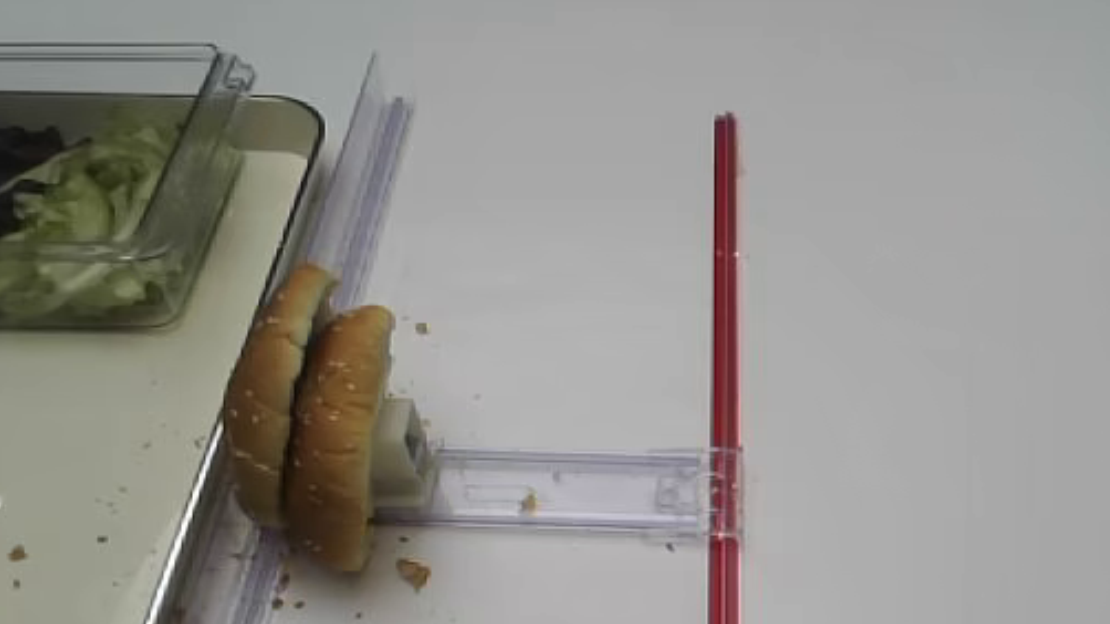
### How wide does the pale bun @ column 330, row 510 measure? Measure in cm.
2.4 cm

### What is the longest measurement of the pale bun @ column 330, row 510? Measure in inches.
3.2 in

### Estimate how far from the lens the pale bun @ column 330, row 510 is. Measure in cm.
33.9 cm

